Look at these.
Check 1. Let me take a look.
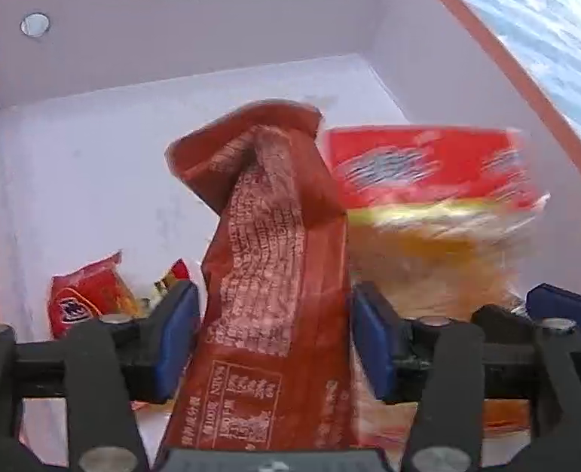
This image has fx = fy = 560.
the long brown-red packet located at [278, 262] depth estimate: 146 millimeters
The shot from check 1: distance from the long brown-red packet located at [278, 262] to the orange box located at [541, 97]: 230 millimeters
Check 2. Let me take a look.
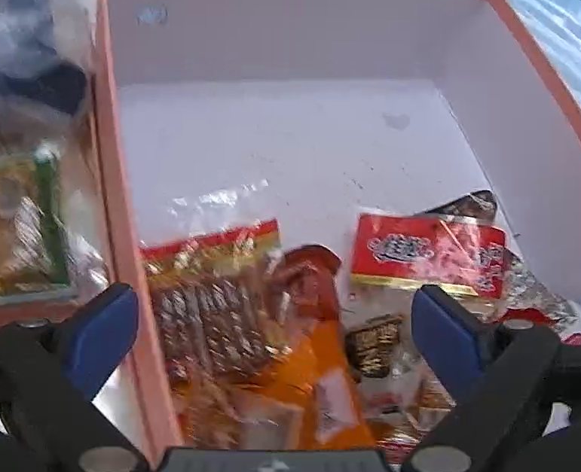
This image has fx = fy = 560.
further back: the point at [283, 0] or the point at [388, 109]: the point at [388, 109]
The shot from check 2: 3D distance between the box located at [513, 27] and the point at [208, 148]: 245 millimeters
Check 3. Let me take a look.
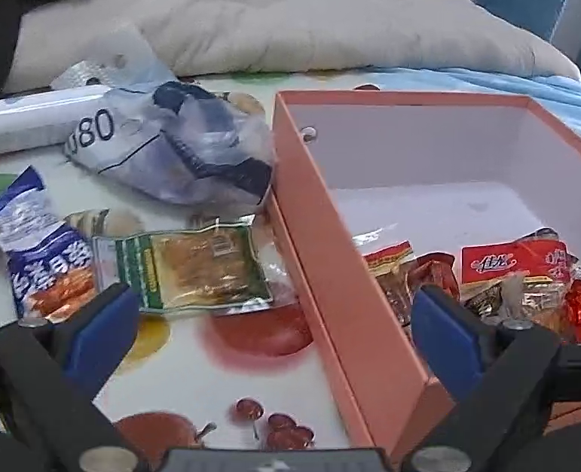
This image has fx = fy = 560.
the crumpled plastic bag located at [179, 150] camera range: 494 millimeters
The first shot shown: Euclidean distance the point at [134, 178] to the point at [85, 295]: 94 millimeters
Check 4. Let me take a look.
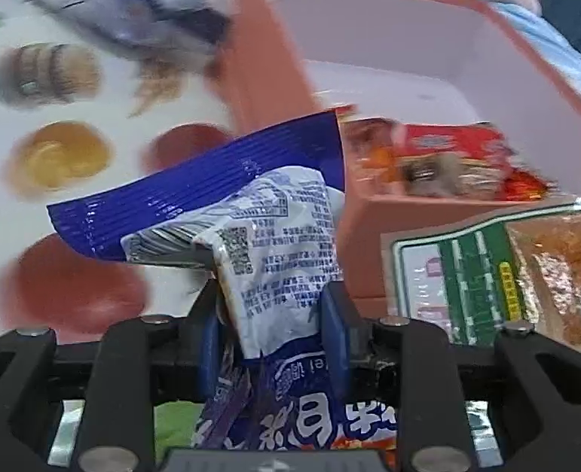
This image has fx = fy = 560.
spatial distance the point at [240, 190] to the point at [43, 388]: 84 millimeters
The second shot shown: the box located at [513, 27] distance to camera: 381 millimeters
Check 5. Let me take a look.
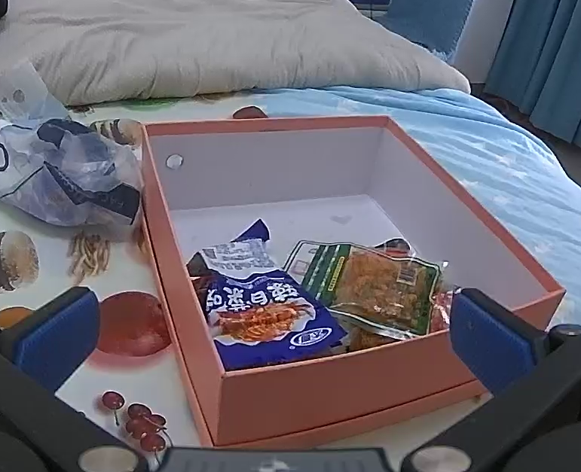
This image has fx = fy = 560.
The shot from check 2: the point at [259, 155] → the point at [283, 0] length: 109 millimeters
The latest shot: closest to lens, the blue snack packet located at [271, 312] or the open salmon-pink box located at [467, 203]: the blue snack packet
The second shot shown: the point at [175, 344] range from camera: 291 millimeters
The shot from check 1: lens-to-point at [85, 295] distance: 282 millimeters
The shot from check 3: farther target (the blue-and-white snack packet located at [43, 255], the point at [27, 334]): the blue-and-white snack packet located at [43, 255]
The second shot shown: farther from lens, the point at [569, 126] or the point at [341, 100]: the point at [341, 100]
